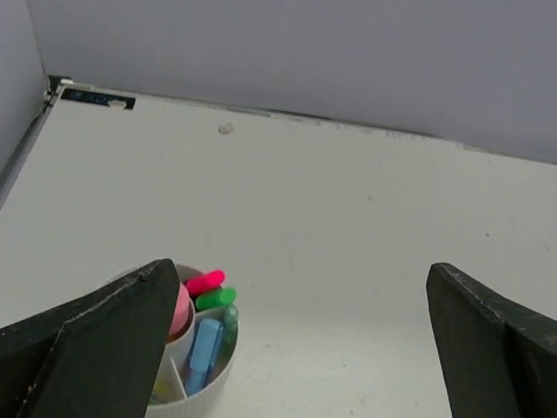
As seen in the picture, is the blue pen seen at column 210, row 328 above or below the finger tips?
below
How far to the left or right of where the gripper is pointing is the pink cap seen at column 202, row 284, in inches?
4.2 in left
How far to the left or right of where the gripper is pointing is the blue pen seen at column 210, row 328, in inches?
3.8 in left
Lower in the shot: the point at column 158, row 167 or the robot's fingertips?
the robot's fingertips
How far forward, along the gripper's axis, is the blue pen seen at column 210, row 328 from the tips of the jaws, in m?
0.112 m
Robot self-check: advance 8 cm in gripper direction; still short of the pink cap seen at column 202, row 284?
yes
